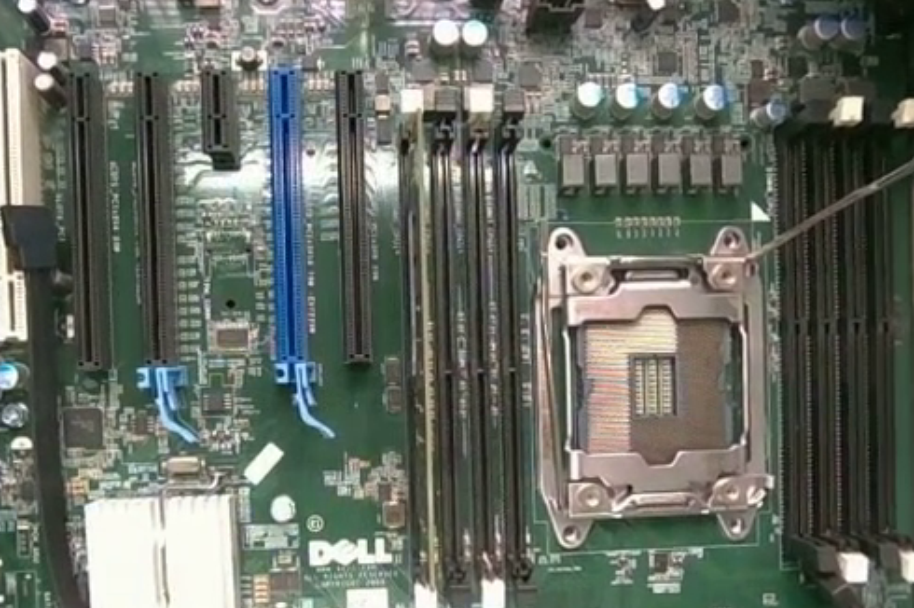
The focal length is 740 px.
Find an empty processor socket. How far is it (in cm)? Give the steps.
Location: (651, 385)
Edge pixels: (644, 257), (657, 514)
Span in the image = sqrt((657 - 644)^2 + (514 - 257)^2) = 257 px
Real span ≈ 8.3 cm
Distance from the camera = focal length * real span / span in the image = 740 * 8.3 / 257 = 23.9 cm
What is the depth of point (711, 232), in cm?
24.0
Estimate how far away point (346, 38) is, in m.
0.232
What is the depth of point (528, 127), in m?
0.236
